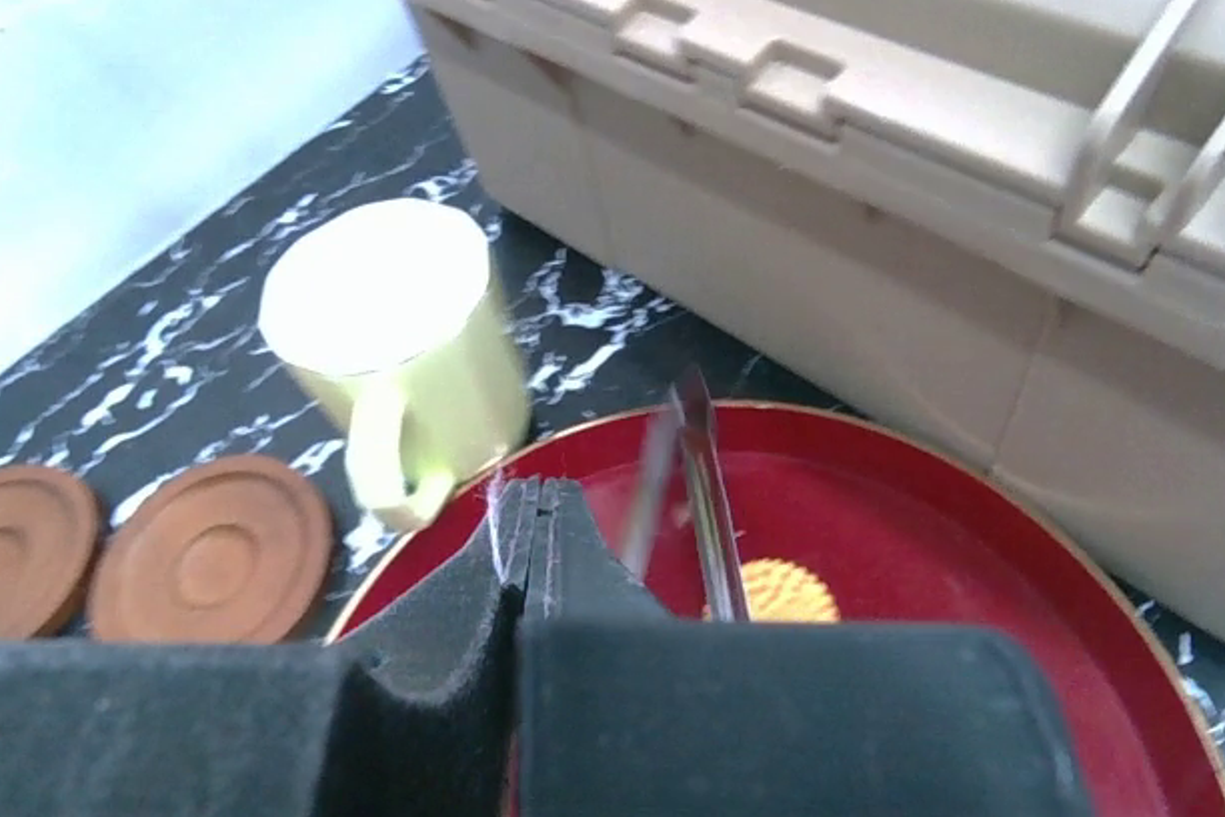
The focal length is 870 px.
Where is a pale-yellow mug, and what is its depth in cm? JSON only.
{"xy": [385, 323], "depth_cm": 29.8}
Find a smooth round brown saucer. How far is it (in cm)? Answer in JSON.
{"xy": [213, 567], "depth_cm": 38.1}
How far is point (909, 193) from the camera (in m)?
0.218
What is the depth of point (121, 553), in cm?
38.7
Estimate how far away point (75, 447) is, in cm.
44.4
